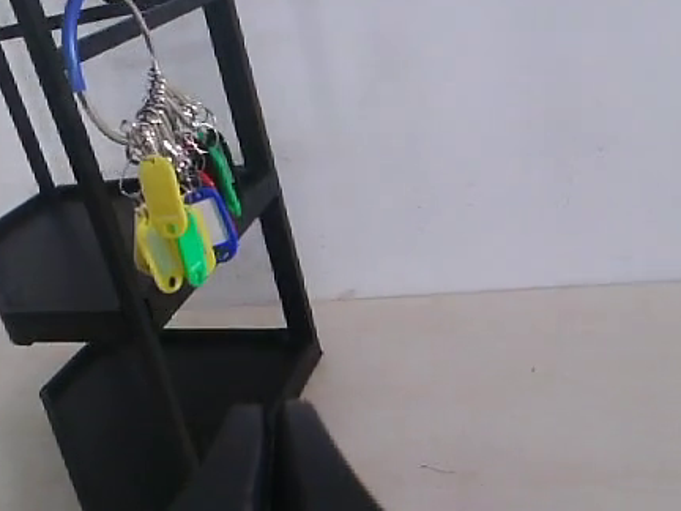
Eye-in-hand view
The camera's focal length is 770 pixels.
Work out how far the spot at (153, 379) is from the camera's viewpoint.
Its depth is about 45.5 centimeters.
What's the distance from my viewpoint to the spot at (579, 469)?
Approximately 51.3 centimeters.
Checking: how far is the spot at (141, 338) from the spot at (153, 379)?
I get 3.0 centimeters.
